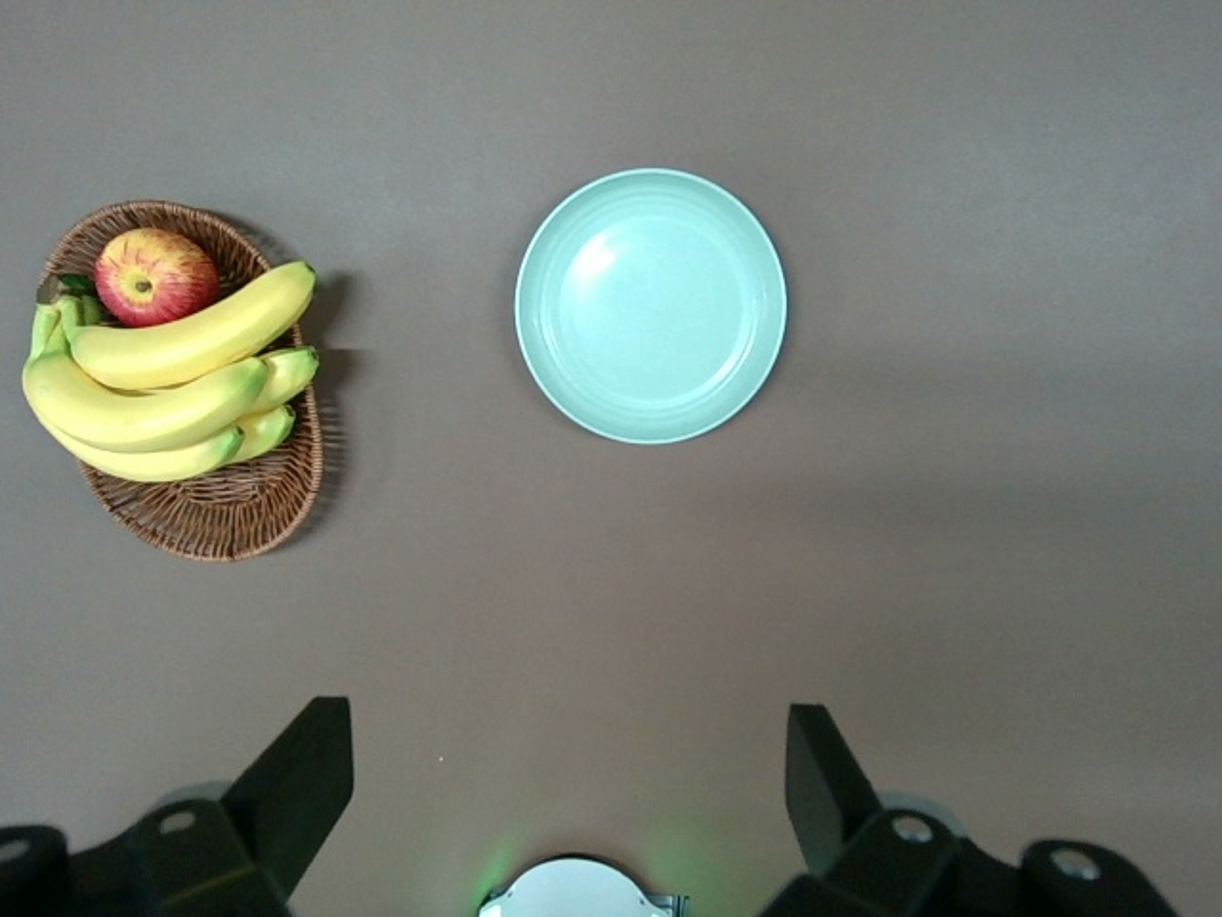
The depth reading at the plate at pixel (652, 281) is 55.7 cm.
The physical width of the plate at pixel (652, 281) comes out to 19.7 cm.
